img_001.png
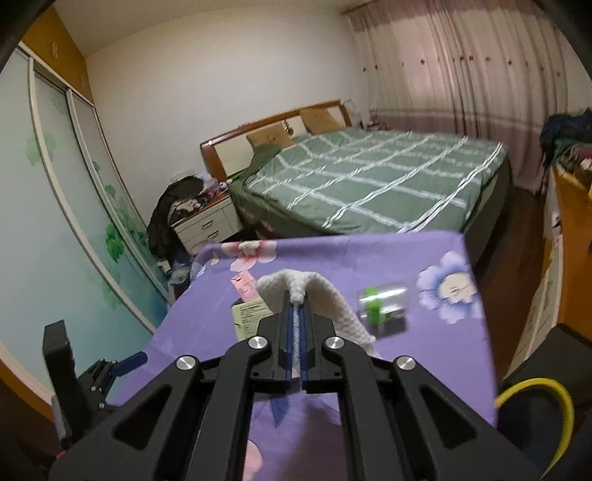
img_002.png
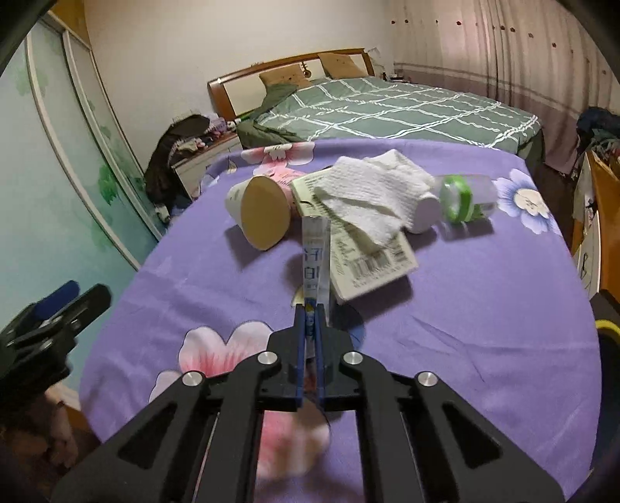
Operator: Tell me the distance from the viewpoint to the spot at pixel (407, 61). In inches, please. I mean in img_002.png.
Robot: About 86.1 inches.
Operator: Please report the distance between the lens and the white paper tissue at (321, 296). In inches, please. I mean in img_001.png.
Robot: About 5.0 inches.
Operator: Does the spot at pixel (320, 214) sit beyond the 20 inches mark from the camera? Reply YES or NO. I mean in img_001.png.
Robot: YES.
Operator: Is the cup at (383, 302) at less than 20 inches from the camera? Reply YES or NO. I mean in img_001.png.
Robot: YES.
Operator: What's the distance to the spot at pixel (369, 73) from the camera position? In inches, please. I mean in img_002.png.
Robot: About 87.8 inches.
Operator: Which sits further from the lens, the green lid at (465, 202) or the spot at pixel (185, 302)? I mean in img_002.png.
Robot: The spot at pixel (185, 302).
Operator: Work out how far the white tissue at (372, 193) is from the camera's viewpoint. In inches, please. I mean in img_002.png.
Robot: About 7.8 inches.
